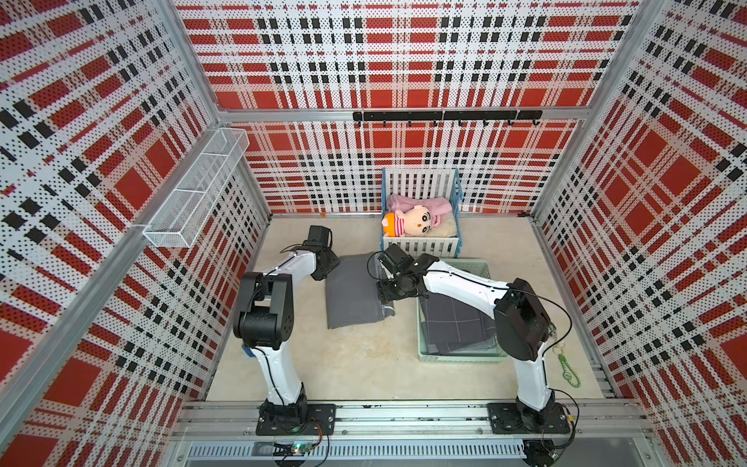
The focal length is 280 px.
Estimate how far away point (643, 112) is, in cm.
75.3
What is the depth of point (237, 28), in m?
0.752
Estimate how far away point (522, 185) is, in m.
1.173
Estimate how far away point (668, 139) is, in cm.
68.7
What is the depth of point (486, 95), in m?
0.894
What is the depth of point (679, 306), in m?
0.661
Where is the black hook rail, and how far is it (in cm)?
(511, 116), 91.0 cm
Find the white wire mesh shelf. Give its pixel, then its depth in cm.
(178, 221), 69.9 cm
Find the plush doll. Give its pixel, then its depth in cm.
(417, 220), 101.3 cm
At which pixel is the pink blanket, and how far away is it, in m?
(395, 202), 1.083 m
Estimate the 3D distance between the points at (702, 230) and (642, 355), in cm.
36.0
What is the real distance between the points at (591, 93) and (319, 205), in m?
1.060
